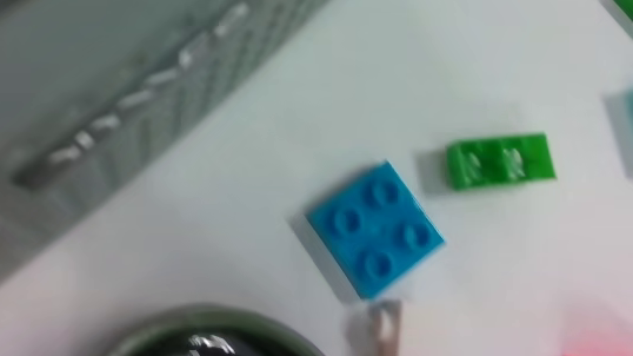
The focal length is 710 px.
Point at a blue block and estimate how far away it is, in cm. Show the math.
Location: (374, 228)
Opposite edges: (346, 188), (404, 272)
Size in the image = sqrt((404 - 346)^2 + (272 - 188)^2) = 102 px
Real size: about 3.2 cm
Depth = focal length * real size / size in the image = 710 * 3.2 / 102 = 22.3 cm
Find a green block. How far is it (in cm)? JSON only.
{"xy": [501, 160], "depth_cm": 24.0}
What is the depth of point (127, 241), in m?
0.229
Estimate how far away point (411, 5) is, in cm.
26.6
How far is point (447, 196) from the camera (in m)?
0.248
